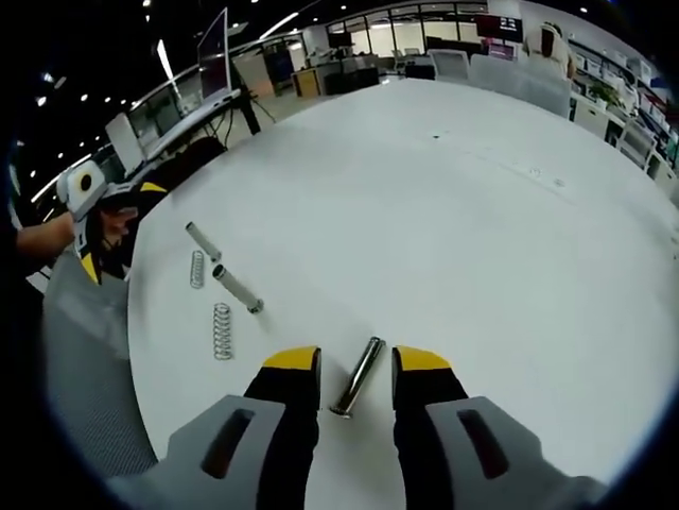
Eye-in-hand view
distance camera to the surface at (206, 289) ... 215 millimetres
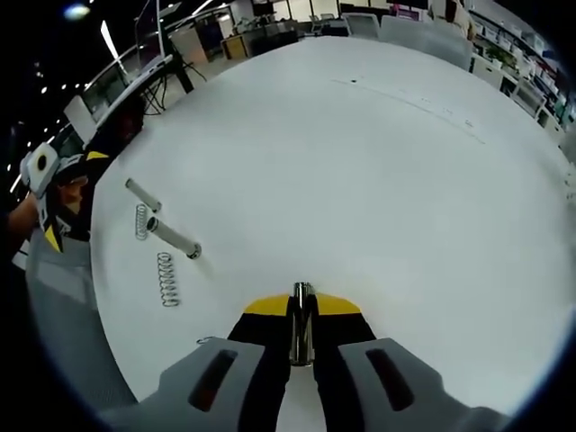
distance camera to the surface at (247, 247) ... 152 millimetres
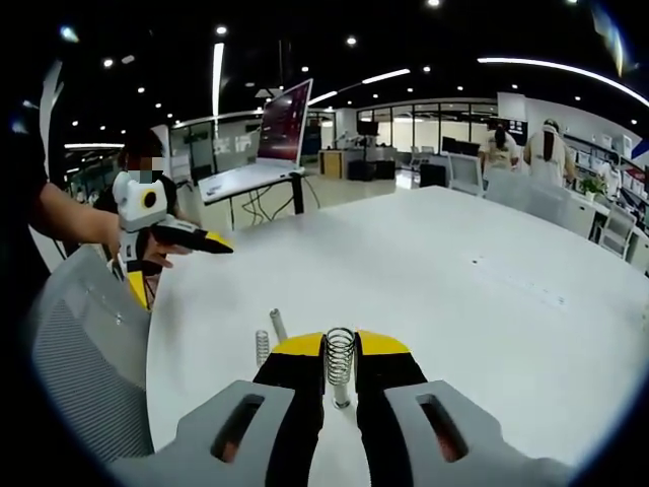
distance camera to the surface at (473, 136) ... 4236 millimetres
